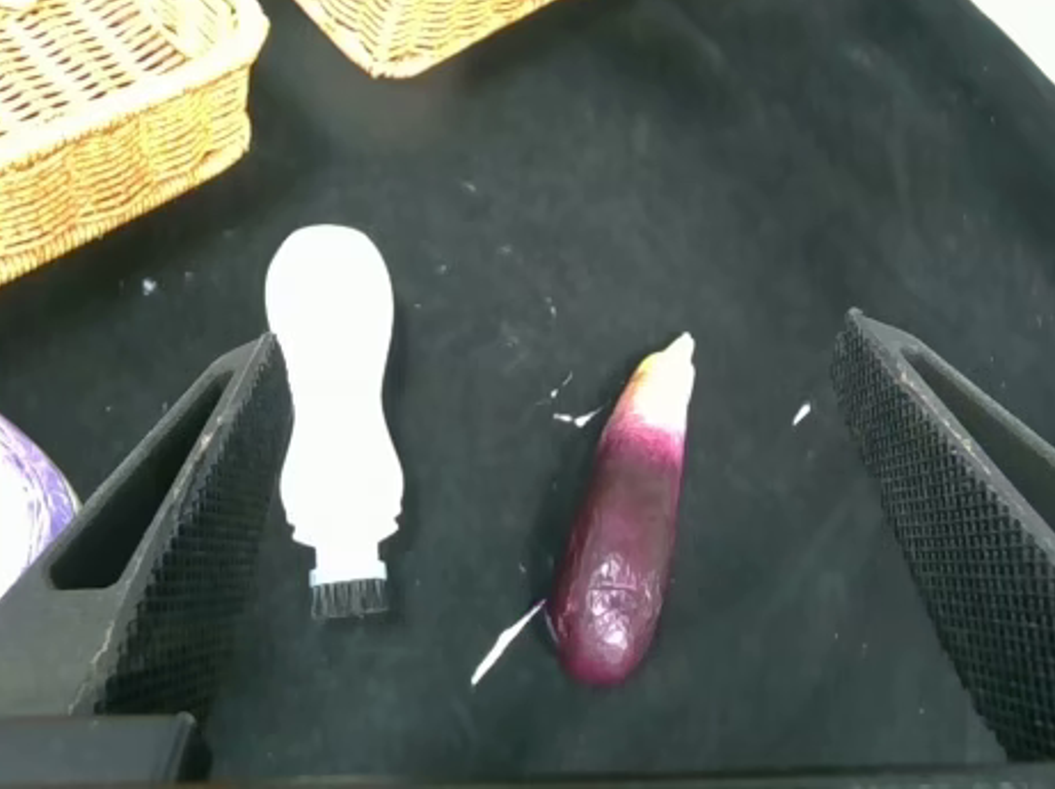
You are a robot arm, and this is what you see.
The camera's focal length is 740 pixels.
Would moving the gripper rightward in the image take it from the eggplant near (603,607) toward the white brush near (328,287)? no
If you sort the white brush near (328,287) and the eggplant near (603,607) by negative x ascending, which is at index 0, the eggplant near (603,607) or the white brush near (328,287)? the eggplant
